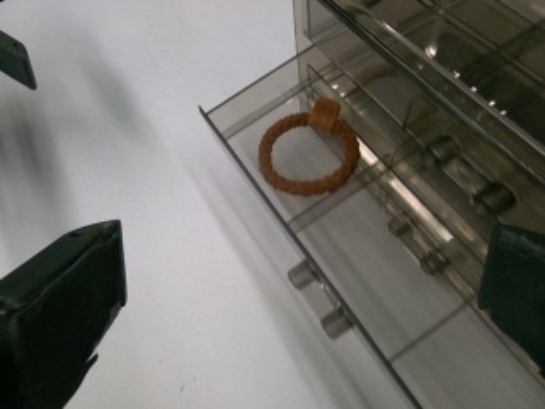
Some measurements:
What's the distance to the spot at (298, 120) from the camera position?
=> 21.1 centimeters.
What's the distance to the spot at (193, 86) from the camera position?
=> 29.2 centimeters.
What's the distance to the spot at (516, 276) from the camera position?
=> 7.8 centimeters.
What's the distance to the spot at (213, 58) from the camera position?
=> 30.2 centimeters.
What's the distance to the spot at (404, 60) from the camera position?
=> 14.0 centimeters.
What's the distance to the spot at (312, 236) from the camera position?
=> 22.5 centimeters.
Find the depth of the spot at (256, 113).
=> 21.4 centimeters.
